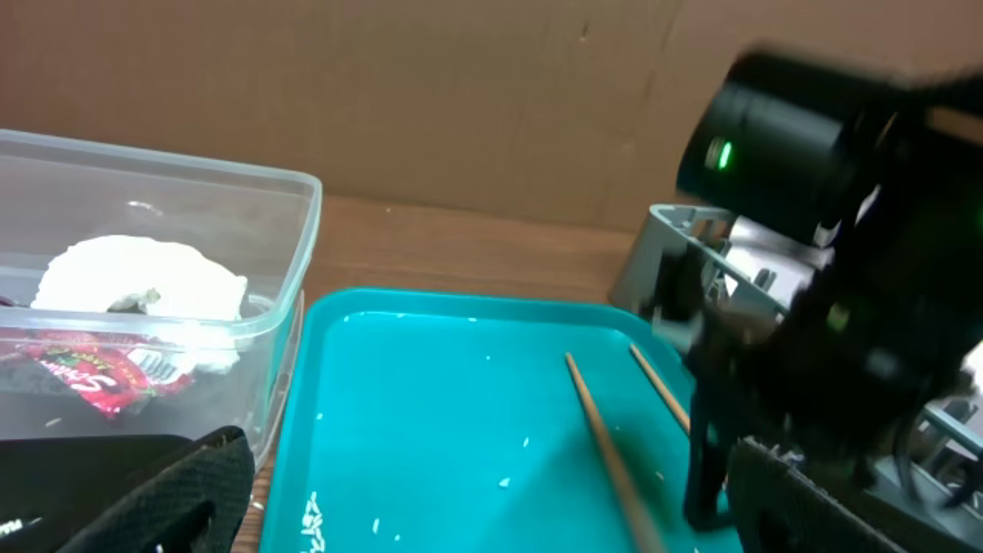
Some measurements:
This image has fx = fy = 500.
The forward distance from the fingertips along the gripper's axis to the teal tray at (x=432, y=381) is 21cm.
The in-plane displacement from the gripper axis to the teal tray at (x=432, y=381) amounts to 4cm to the left and 15cm down.
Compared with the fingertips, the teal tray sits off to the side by 4cm to the left.
